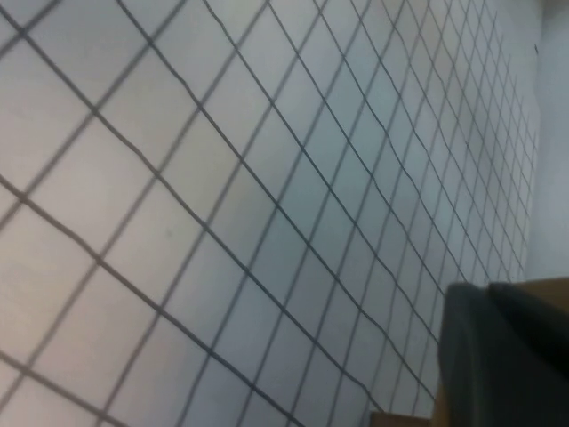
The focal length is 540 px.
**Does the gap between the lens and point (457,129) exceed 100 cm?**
No

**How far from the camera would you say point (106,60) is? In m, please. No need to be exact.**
~0.24 m

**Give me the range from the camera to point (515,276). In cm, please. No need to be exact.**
~69 cm

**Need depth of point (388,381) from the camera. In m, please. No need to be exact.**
~0.40 m

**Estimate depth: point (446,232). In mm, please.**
~524 mm

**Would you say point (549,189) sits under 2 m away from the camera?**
Yes

